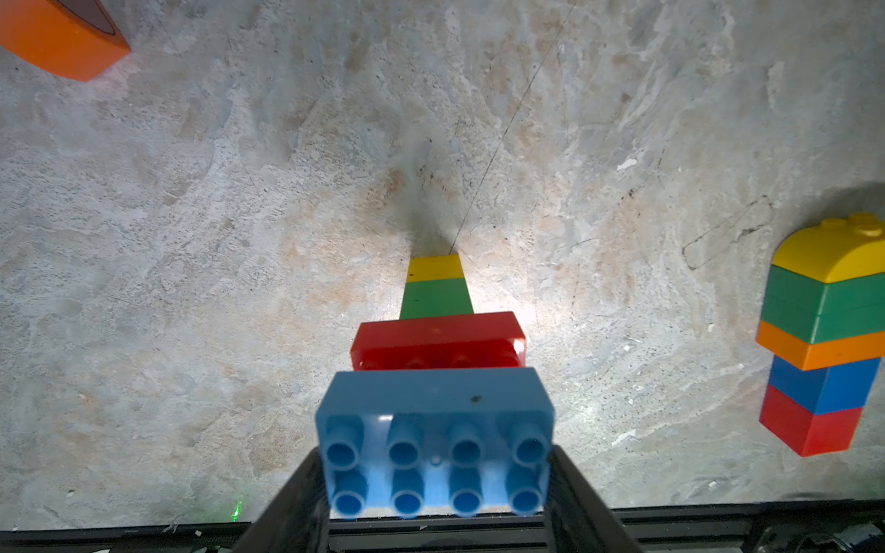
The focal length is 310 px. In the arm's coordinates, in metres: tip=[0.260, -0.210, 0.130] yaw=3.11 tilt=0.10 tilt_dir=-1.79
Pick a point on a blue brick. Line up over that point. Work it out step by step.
Blue brick: at (433, 420)
Spot straight below the gripper: (437, 458)
Gap right in the picture ≈ -0.002 m
Gap up in the picture ≈ 0.021 m
Picture right, in the arm's axes = (cos(yaw), sin(yaw)) = (cos(3.11), sin(3.11)) = (-1.000, 0.032)
Picture up, in the arm's axes = (-sin(yaw), cos(yaw)) = (-0.032, -1.000)
Move = gap right · picture right + gap up · picture up = -0.002 · (-1.000, 0.032) + 0.021 · (-0.032, -1.000) = (0.001, -0.021) m
Goal = tip + move = (0.260, -0.210) + (0.001, -0.021) = (0.261, -0.231) m
Length of the move = √(0.001² + (-0.021)²) = 0.021 m
Lined up before the move (within 0.02 m)? 0.021 ≥ 0.02, so no
